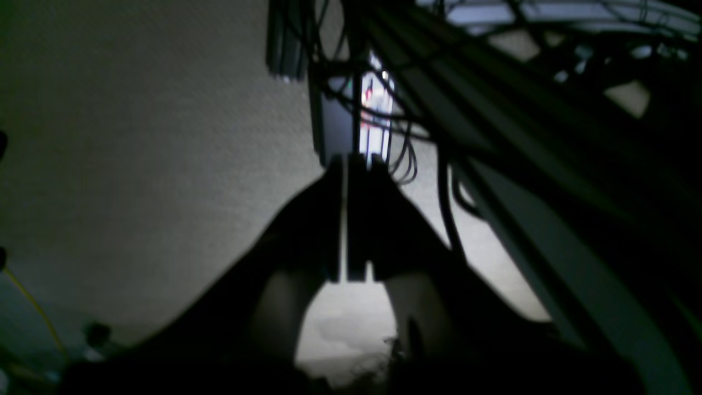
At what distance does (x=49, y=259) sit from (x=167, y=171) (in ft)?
1.587

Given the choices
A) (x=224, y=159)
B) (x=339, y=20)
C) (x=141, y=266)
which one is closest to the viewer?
(x=339, y=20)

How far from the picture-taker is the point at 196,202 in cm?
70.9

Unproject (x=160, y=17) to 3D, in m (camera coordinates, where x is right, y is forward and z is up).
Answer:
(-0.310, 0.465, 0.289)

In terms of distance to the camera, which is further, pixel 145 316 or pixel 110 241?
pixel 145 316

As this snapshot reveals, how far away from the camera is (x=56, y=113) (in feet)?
1.775

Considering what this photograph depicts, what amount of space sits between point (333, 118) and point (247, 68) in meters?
0.173

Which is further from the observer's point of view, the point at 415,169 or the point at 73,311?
the point at 73,311

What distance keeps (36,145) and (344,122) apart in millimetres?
609

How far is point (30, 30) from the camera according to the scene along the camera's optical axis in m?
0.455

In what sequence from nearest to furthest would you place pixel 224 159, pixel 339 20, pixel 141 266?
pixel 339 20 → pixel 224 159 → pixel 141 266

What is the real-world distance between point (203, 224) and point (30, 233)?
41.2 centimetres

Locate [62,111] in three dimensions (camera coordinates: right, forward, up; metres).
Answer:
(-0.543, 0.539, 0.164)

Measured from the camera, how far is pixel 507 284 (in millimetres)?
1039

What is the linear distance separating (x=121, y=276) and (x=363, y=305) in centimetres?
75.0

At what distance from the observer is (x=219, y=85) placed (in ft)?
1.768

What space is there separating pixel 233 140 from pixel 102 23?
0.263 m

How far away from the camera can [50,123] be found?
551 mm

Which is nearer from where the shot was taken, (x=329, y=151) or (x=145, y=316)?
(x=329, y=151)

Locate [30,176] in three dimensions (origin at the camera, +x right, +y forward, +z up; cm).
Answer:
(-68.9, 61.6, 5.0)

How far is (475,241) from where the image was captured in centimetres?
86.5

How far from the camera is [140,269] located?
84.6cm

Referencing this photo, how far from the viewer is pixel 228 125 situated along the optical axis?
0.589m
